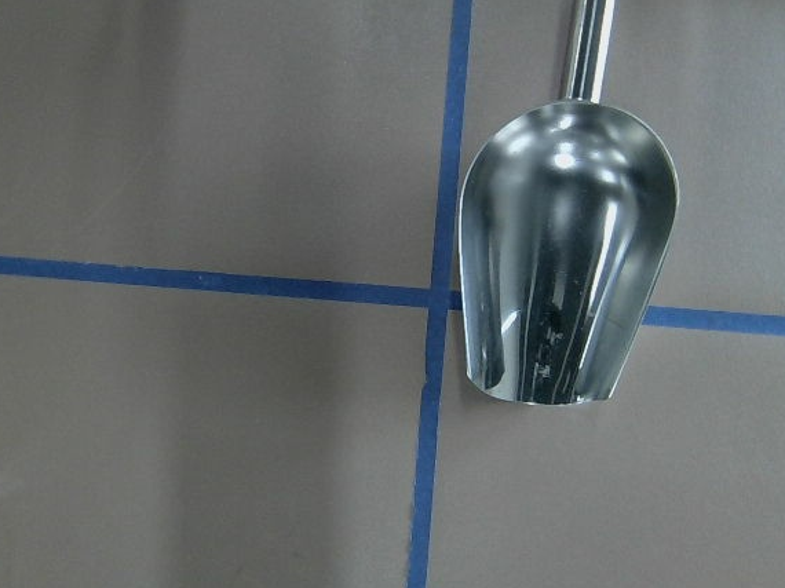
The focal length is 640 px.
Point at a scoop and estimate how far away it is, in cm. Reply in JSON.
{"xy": [569, 252], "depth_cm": 29.6}
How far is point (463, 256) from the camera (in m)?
0.307
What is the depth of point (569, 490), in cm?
32.6
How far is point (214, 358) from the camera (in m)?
0.339
